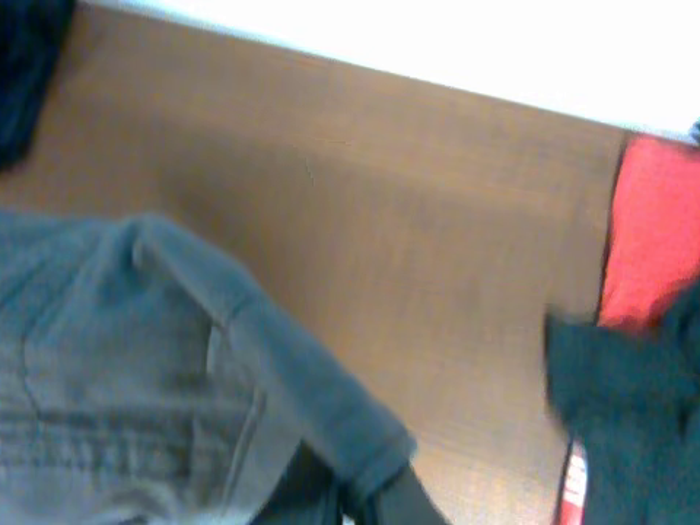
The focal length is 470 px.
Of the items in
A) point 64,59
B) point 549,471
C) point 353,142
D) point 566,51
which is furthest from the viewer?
point 64,59

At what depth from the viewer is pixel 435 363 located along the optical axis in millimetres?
490

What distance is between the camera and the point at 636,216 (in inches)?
20.35

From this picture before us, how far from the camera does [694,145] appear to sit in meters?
0.540

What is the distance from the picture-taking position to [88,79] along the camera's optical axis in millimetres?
623

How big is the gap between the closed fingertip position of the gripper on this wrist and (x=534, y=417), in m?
0.433

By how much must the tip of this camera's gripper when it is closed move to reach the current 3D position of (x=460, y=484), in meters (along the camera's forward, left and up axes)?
(0.360, -0.107, -0.180)

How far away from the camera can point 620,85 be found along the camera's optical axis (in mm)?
515

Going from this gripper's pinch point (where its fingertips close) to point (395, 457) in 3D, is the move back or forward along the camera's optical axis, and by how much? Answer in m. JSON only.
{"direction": "back", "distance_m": 0.023}

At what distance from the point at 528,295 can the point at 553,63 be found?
25.5 centimetres

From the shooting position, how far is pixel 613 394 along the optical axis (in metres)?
0.455

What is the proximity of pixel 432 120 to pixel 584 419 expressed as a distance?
36.8 cm

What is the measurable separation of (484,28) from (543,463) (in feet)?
1.468

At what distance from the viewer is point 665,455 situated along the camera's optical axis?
0.422 m

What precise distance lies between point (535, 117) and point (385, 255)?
254 mm

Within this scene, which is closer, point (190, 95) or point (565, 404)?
point (565, 404)

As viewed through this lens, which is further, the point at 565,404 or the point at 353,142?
the point at 353,142

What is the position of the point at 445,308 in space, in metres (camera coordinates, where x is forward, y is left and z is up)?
(0.507, -0.102, -0.049)

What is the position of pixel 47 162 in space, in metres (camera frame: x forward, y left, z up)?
(0.588, 0.380, 0.126)

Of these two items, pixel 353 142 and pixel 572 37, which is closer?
pixel 572 37

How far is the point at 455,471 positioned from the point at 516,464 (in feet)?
0.196

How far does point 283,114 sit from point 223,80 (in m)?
0.097

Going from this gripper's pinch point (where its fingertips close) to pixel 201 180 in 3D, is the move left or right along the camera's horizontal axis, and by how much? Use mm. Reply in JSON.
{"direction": "left", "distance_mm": 178}

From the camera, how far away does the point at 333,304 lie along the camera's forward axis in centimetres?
51.5

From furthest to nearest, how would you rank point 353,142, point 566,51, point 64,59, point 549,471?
point 64,59 > point 353,142 > point 566,51 > point 549,471

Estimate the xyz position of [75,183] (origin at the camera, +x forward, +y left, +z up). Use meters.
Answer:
(0.577, 0.339, 0.098)

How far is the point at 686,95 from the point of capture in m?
0.499
